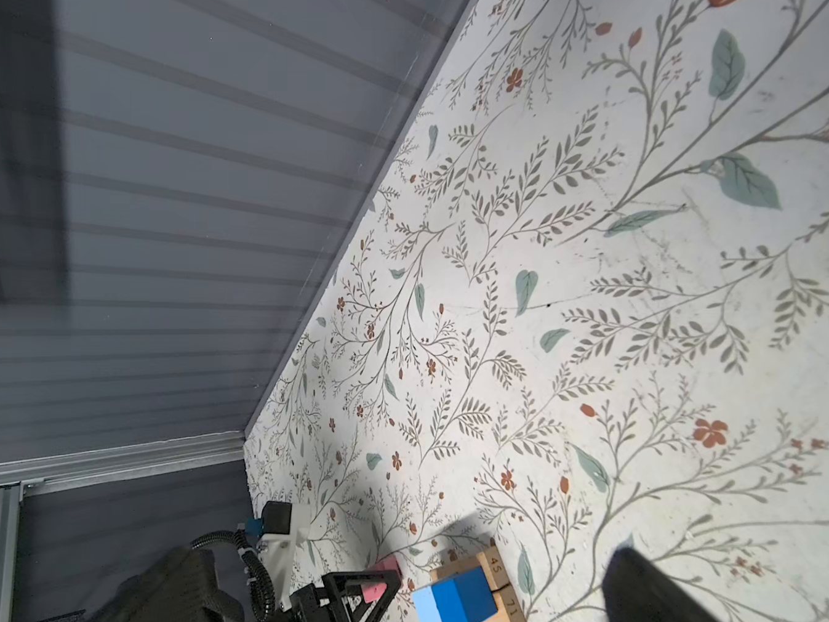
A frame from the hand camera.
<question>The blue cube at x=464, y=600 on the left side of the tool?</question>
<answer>Nope.</answer>
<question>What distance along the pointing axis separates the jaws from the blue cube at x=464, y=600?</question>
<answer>Around 4.6 inches forward.</answer>
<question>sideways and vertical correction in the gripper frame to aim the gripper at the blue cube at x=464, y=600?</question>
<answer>Go 1.7 inches right and 7.8 inches down.</answer>
